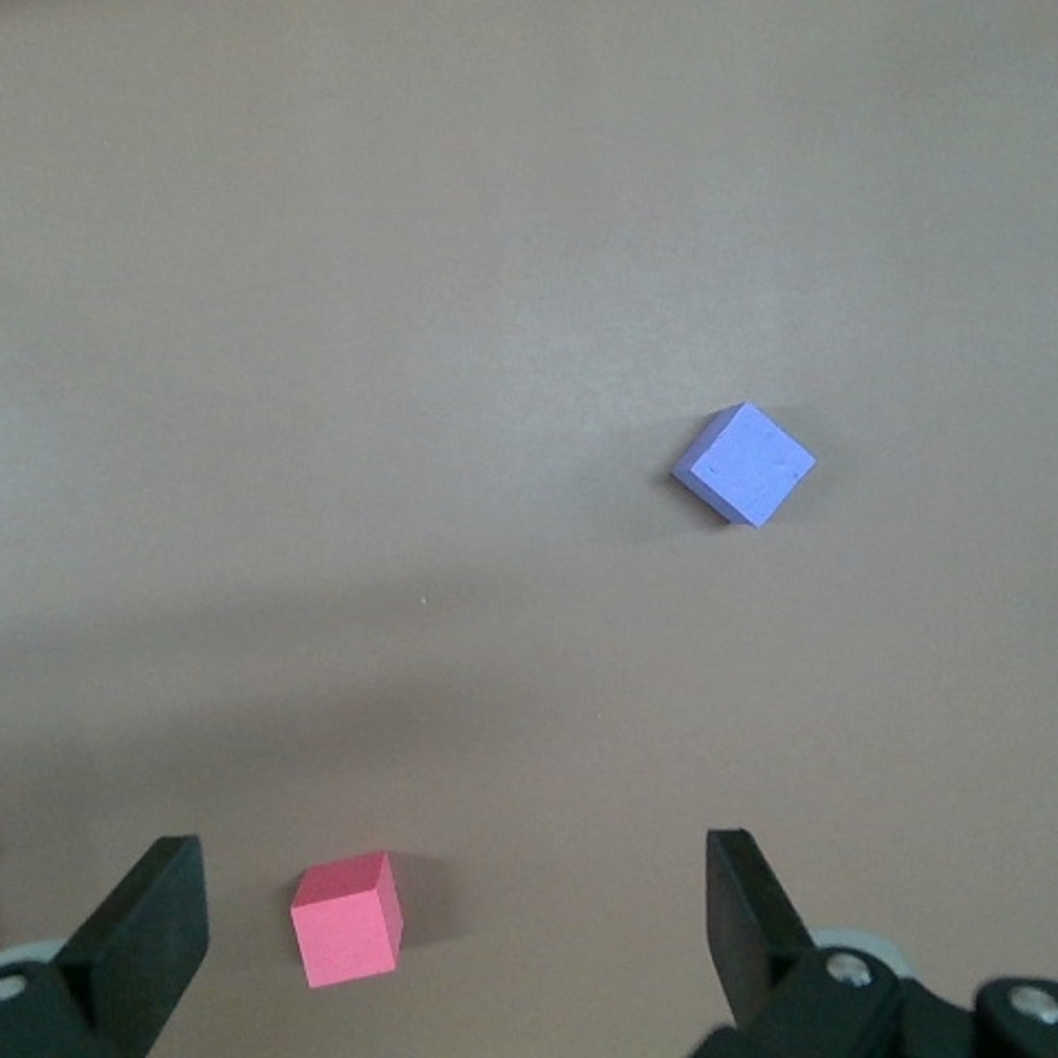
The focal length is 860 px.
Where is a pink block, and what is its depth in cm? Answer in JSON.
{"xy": [344, 902], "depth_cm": 57.0}
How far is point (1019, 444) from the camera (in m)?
0.614
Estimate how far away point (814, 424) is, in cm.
61.1
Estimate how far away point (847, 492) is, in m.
0.615
